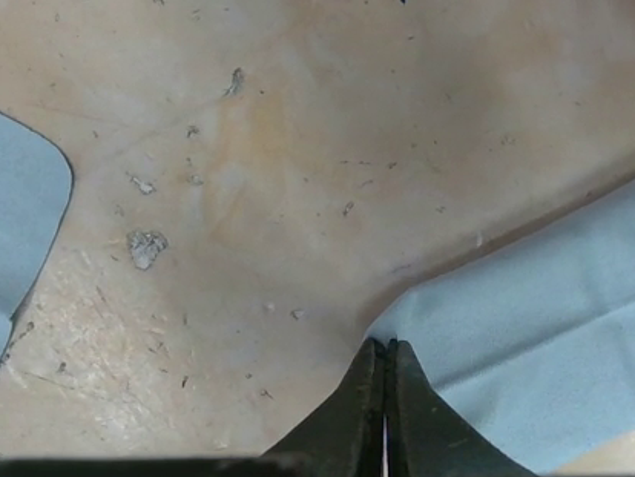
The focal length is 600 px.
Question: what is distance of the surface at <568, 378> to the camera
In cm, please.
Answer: 15.1 centimeters

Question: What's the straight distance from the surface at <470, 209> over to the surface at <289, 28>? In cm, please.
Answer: 5.9 centimeters

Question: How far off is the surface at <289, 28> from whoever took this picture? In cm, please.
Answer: 13.6 centimeters

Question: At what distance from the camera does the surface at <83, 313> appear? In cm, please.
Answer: 14.7 centimeters

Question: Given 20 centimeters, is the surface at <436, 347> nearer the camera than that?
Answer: yes

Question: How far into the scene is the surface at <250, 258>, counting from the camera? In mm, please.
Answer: 145 millimeters

